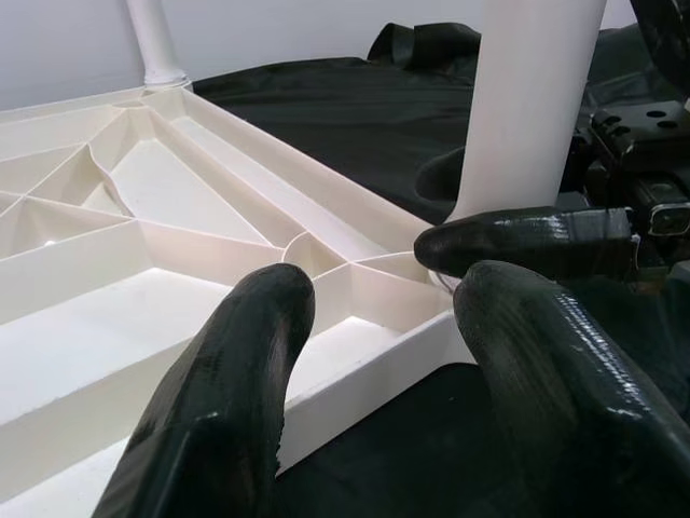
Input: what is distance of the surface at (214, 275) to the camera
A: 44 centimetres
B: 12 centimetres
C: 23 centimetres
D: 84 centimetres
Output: C
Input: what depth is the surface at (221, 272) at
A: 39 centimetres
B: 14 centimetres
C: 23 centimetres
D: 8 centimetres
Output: C
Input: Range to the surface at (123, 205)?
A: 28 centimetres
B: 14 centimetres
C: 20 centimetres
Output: A
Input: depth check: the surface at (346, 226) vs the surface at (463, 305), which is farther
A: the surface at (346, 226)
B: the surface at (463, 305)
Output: A
